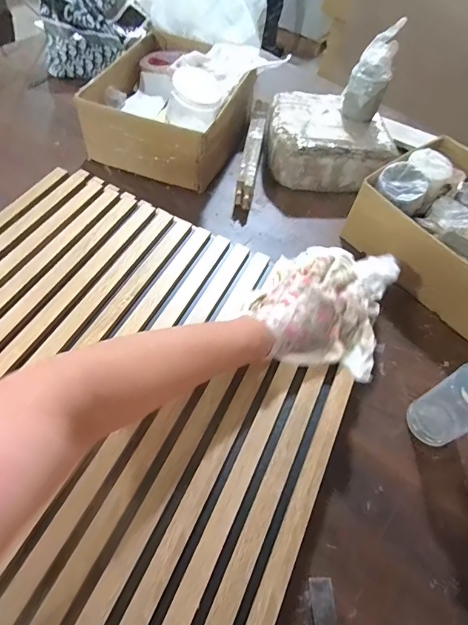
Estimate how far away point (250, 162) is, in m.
0.76
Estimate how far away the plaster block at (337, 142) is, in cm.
76.8
